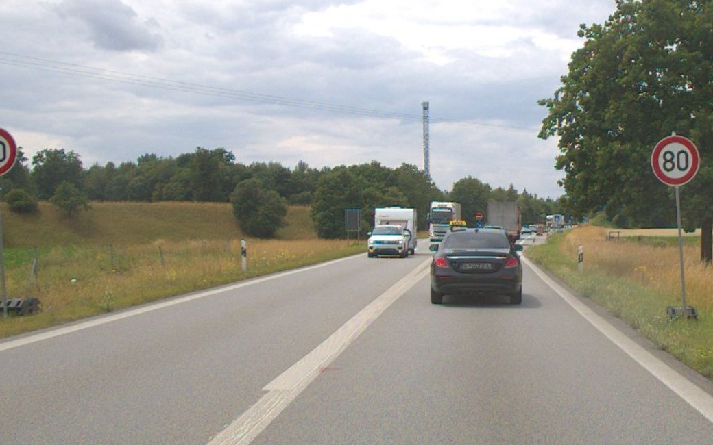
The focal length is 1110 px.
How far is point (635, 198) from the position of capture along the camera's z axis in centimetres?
3698

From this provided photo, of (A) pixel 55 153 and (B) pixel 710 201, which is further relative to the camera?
(B) pixel 710 201

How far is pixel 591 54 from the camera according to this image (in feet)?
134

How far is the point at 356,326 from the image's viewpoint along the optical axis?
55.8 feet

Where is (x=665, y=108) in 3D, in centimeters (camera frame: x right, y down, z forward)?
(1064, -376, 3734)

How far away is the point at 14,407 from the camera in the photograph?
31.6ft

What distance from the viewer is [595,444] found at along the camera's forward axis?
769cm

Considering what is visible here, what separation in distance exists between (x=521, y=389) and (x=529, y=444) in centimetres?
268

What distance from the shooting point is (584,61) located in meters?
40.7

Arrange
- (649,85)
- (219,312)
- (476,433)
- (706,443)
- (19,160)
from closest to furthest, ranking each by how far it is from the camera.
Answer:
(706,443) → (476,433) → (19,160) → (219,312) → (649,85)

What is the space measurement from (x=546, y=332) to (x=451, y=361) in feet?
13.1

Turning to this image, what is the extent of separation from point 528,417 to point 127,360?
5.76 metres

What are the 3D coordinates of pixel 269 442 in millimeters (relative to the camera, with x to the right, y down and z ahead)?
(-610, 1477, 7918)

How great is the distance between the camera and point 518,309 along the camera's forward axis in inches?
804

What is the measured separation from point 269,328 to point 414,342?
2.98m

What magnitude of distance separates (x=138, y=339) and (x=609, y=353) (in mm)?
6284

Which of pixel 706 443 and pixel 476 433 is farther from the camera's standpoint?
pixel 476 433

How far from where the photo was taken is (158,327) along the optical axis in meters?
16.8

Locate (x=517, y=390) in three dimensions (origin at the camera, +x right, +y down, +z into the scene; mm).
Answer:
(1494, 1489, 10177)

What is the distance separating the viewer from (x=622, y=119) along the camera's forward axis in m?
37.3

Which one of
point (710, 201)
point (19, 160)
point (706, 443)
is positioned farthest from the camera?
point (710, 201)

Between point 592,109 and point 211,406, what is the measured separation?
31.6m

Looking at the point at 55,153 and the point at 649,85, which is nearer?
the point at 55,153
